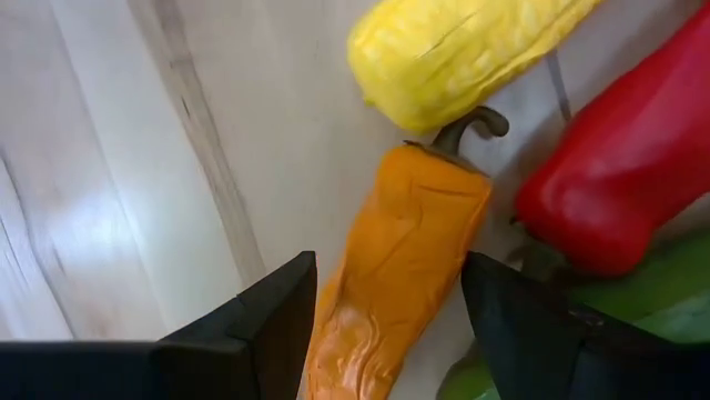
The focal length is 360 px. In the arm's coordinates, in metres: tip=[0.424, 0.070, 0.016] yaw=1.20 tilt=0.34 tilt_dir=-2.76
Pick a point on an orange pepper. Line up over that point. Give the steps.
Orange pepper: pixel (399, 267)
Spot straight below the gripper: (391, 266)
Gap right in the picture: about 0.003 m
Gap up in the picture: about 0.001 m
Picture right, in the arm's axes = (cos(yaw), sin(yaw)) = (cos(1.20), sin(1.20)) = (0.362, 0.932)
Picture up, in the arm's axes = (-sin(yaw), cos(yaw)) = (-0.932, 0.362)
Move = gap right * picture right + gap up * picture up = 0.003 * (0.362, 0.932) + 0.001 * (-0.932, 0.362) = (0.000, 0.003) m
Goal = tip + move = (0.424, 0.070) + (0.000, 0.003) = (0.424, 0.073) m
Distance to move = sqrt(0.000^2 + 0.003^2) = 0.003 m
Lined up to begin with (within 0.02 m)? 0.003 < 0.02, so yes
